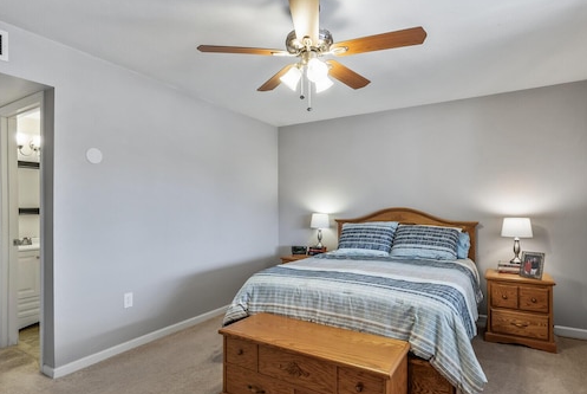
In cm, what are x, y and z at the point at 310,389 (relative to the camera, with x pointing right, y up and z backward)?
(9, -103, -186)

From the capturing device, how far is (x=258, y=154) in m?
4.71

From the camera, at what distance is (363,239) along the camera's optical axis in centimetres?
387

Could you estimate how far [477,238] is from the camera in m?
3.78

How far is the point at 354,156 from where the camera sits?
4.54 meters

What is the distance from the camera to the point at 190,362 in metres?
2.76

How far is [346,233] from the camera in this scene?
13.4 ft

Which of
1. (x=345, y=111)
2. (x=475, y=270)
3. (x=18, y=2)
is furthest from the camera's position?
(x=345, y=111)

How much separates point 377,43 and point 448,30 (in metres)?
0.82

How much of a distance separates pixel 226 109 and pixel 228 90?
64 cm

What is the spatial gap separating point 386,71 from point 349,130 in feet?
4.95

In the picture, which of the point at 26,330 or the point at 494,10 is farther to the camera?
the point at 26,330

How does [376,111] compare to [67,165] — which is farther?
[376,111]

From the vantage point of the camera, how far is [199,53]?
8.95 feet

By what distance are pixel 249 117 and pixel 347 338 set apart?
10.6 ft

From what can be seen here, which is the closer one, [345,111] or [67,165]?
[67,165]

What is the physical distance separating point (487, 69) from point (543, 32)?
0.62m

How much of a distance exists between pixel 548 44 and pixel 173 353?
3.75 metres

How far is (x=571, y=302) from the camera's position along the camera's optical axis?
3.39 meters

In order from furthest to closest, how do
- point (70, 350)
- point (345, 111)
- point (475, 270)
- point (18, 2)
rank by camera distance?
point (345, 111), point (475, 270), point (70, 350), point (18, 2)

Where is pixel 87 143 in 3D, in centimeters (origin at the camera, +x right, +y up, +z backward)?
(-161, 41, -277)

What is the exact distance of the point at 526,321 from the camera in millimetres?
3066

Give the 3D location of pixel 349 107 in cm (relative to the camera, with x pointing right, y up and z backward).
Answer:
(64, 103, -415)
